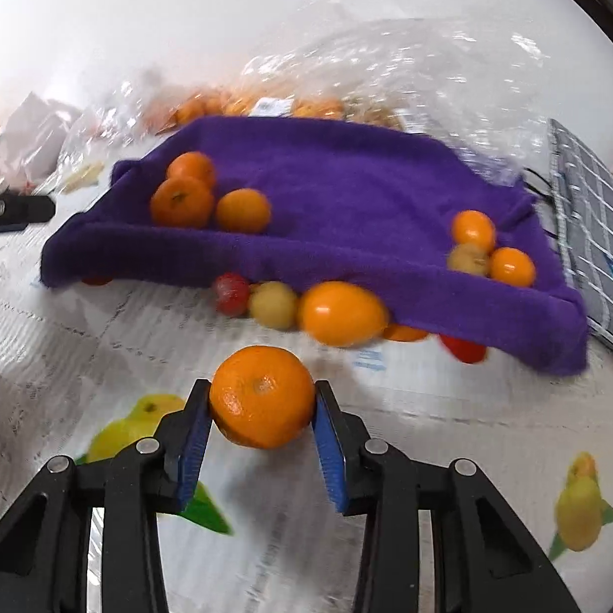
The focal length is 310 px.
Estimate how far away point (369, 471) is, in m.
0.071
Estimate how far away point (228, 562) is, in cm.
9.2
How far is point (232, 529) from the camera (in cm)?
10.1
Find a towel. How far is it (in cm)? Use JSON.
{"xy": [355, 187], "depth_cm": 23.3}
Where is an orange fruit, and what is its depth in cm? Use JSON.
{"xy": [343, 313], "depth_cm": 13.6}
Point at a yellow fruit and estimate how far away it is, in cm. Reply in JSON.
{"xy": [273, 305], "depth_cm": 14.9}
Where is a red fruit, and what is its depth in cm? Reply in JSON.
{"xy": [231, 293], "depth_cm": 15.7}
